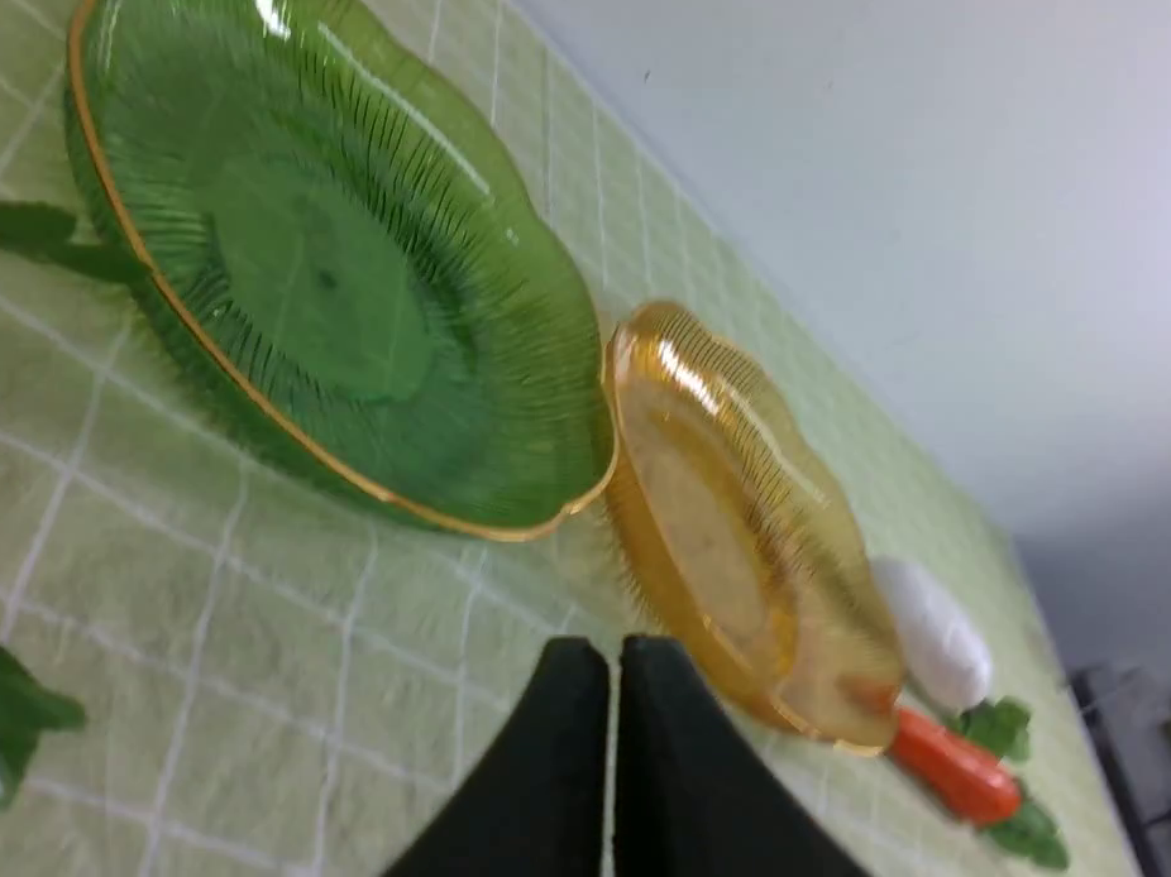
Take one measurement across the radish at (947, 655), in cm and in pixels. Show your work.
Physical span ≈ 10.0 cm
Edges: (910, 563), (968, 708)
Span in the image = √((968 − 910)² + (708 − 563)²) = 156 px
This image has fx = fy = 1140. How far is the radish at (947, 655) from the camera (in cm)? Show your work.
Depth = focal length × physical span / span in the image = 1140 × 10.0 / 156 = 73.1 cm
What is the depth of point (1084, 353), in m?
0.992
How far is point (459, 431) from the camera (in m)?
0.443
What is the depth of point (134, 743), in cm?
27.4
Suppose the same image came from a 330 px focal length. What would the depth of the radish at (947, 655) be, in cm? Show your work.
Depth = focal length × physical span / span in the image = 330 × 10.0 / 156 = 21.2 cm
